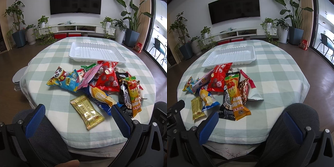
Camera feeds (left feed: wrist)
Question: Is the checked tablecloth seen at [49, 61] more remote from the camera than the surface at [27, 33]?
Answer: no

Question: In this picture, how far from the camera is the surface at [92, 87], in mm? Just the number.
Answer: 235

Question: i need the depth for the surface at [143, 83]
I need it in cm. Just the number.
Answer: 31.7

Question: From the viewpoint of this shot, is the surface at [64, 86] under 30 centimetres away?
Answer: yes

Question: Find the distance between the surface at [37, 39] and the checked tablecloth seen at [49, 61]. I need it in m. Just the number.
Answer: 2.535

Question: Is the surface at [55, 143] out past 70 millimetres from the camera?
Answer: yes

